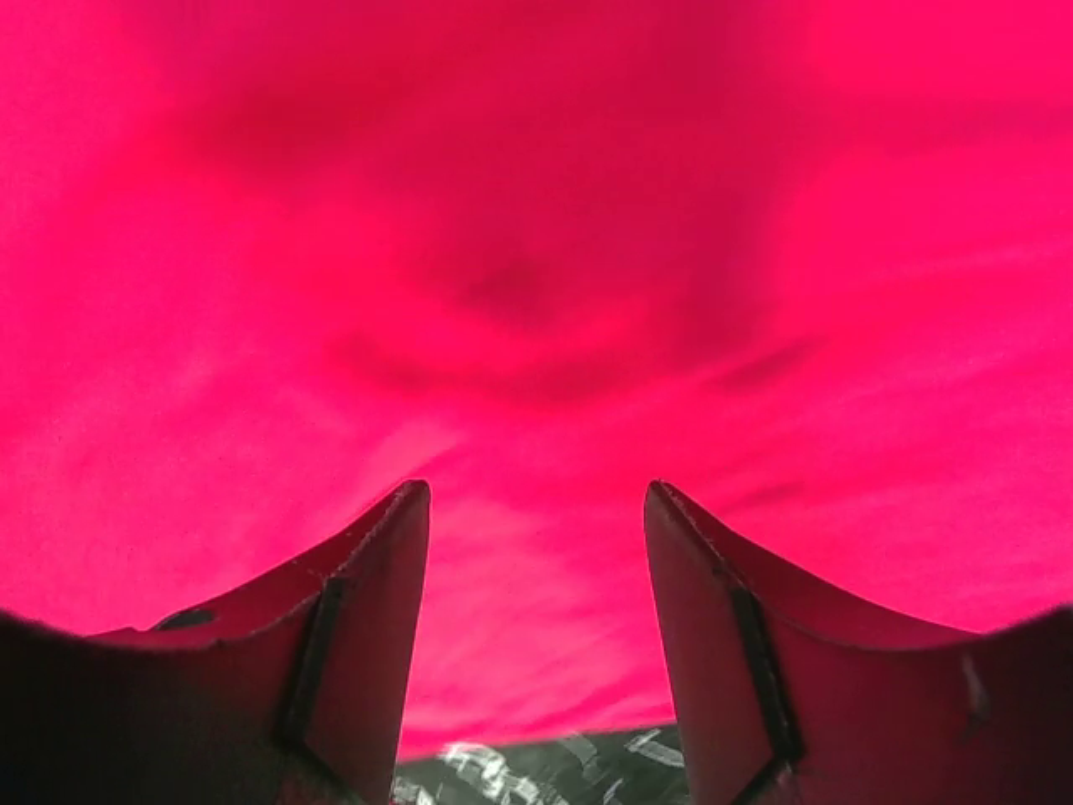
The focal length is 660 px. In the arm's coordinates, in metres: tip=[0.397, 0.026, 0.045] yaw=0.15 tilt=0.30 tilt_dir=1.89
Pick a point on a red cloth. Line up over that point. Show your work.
Red cloth: at (539, 259)
Where the gripper would land: (542, 415)
Gap right in the image ~ 0.000 m
Gap up in the image ~ 0.046 m
Image right, in the arm's axes = (cos(yaw), sin(yaw)) = (cos(0.15), sin(0.15)) = (0.989, 0.149)
Image up, in the arm's axes = (-sin(yaw), cos(yaw)) = (-0.149, 0.989)
Move = gap right * image right + gap up * image up = 0.000 * (0.989, 0.149) + 0.046 * (-0.149, 0.989) = (-0.007, 0.045) m
Target = tip + move = (0.397, 0.026) + (-0.007, 0.045) = (0.390, 0.071) m
Distance to move = sqrt((-0.007)**2 + 0.045**2) = 0.046 m
Lined up before moving (within 0.02 m)? 0.046 >= 0.02, so no
